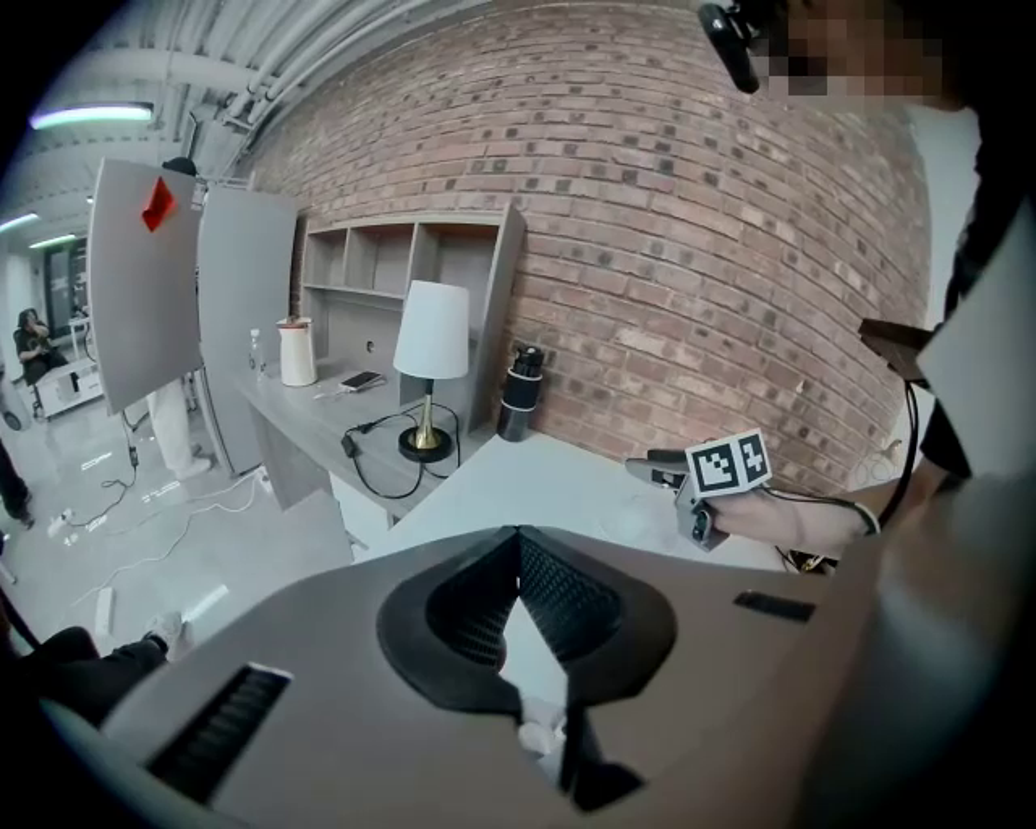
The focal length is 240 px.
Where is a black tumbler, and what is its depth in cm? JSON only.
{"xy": [526, 373], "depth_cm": 59.0}
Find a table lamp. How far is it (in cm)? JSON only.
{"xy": [433, 332], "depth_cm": 42.5}
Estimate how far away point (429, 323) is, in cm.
41.8
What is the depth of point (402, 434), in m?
0.573
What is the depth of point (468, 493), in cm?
46.3
